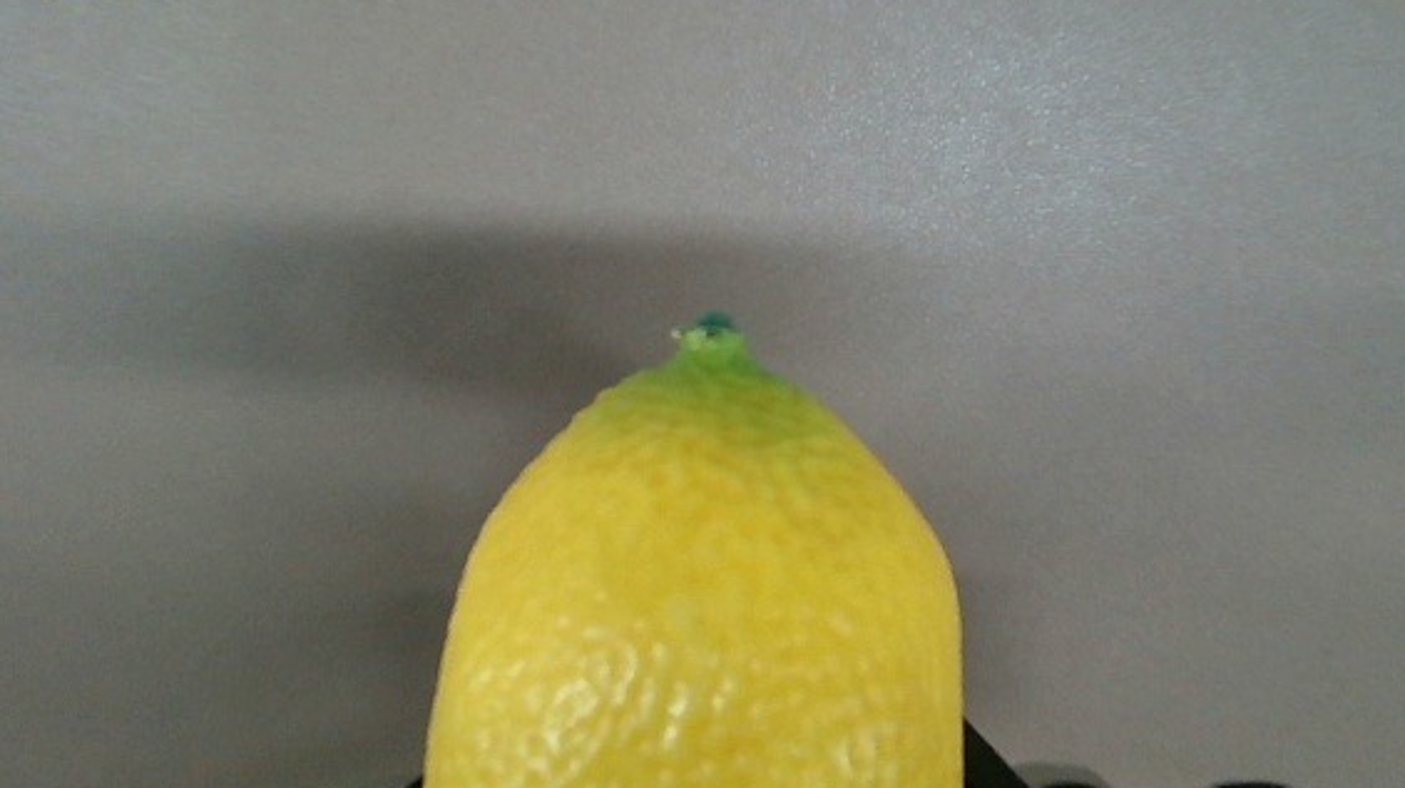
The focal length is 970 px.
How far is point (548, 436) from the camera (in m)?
0.193
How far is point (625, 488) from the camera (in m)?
0.093
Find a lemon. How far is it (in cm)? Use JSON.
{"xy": [692, 739], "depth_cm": 8.1}
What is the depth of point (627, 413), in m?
0.102
